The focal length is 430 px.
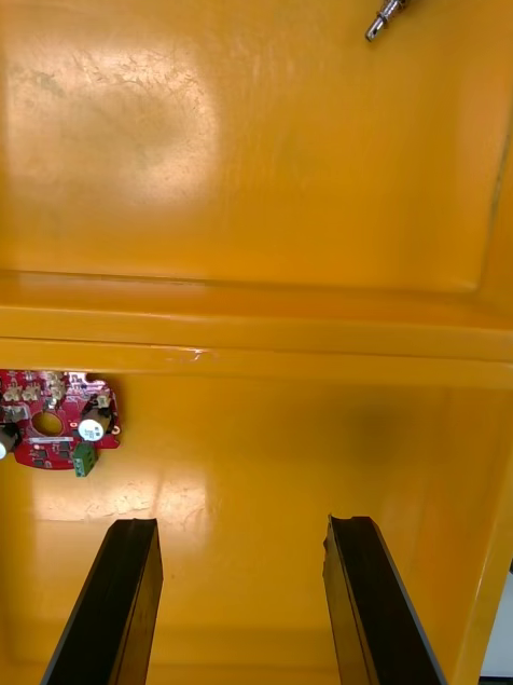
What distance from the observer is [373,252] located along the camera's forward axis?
0.806 ft

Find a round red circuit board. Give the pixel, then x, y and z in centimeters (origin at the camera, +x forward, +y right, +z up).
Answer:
[53,418], at (26.5, -12.9, -4.8)

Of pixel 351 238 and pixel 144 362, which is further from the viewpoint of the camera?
pixel 351 238

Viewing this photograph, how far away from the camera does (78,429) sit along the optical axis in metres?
0.265

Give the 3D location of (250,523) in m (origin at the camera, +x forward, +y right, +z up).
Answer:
(0.297, -0.004, -0.126)

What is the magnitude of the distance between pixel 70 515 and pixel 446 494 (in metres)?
0.252

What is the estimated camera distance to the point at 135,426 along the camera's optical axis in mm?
272

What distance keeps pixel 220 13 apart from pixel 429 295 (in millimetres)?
189

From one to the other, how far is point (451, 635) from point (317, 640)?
0.363ft

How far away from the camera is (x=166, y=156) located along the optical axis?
0.226 metres

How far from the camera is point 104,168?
226 mm

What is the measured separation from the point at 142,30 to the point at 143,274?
12.5cm

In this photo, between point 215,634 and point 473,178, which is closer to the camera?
point 473,178

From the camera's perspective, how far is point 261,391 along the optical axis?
0.877ft

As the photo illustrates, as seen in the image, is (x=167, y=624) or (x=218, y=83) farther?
(x=167, y=624)

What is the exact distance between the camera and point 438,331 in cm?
19.4

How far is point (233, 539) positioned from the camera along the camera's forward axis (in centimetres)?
30.1

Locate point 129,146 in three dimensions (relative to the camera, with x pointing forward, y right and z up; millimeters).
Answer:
(223, -68, 106)
